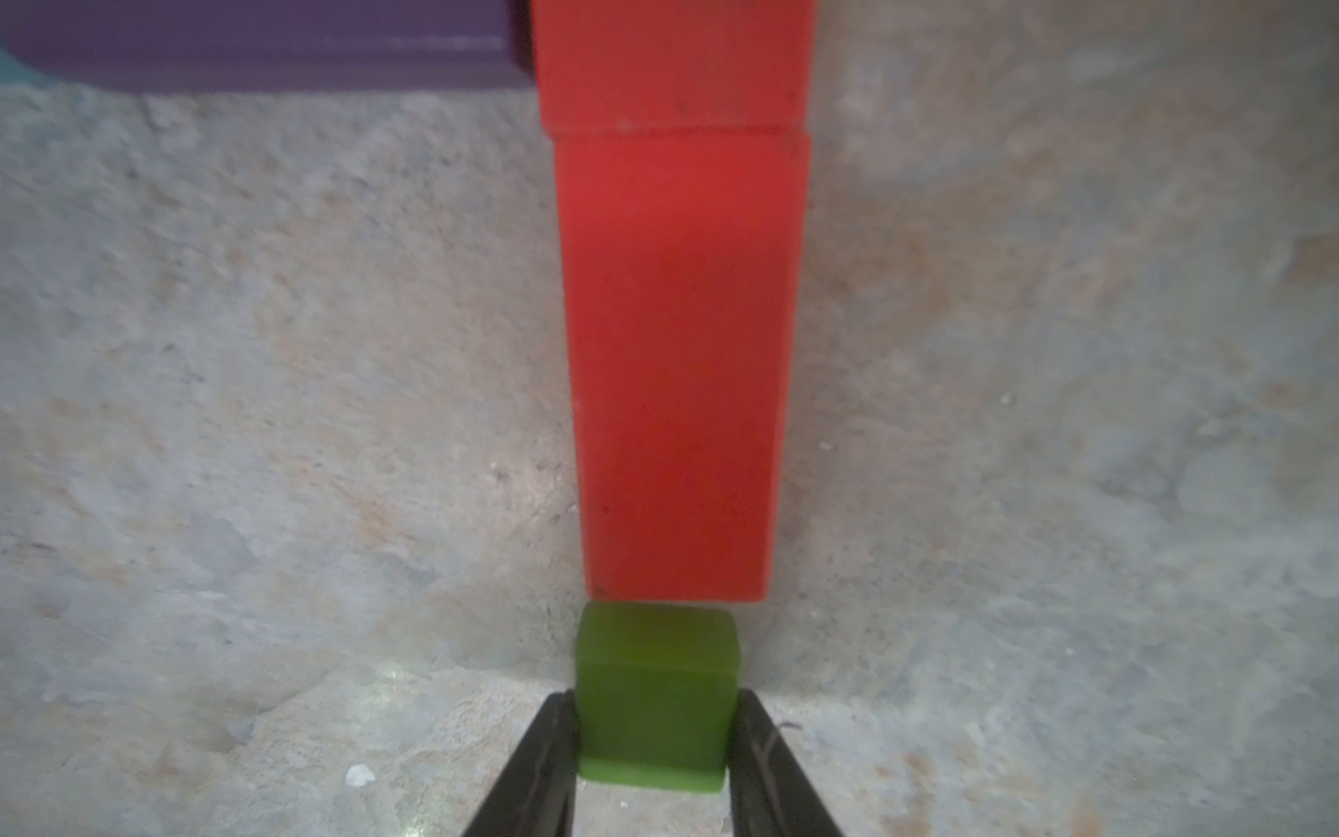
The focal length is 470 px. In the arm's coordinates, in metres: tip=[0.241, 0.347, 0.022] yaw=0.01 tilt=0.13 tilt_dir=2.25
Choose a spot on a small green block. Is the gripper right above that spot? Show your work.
Small green block: at (656, 696)
Going straight down, the gripper lands at: (654, 707)
Offset right in the image ≈ 0.001 m
Offset up in the image ≈ 0.010 m
Image right, in the arm's axes = (cos(yaw), sin(yaw)) = (cos(0.01), sin(0.01)) = (1.000, 0.010)
Image up, in the arm's axes = (-sin(yaw), cos(yaw)) = (-0.010, 1.000)
Move = offset right · image right + offset up · image up = 0.001 · (1.000, 0.010) + 0.010 · (-0.010, 1.000) = (0.001, 0.010) m
New position = tip + move = (0.241, 0.347) + (0.001, 0.010) = (0.242, 0.357) m
Distance to move = √(0.001² + 0.010²) = 0.010 m
Lined up (within 0.02 m)? 0.010 < 0.02, so yes
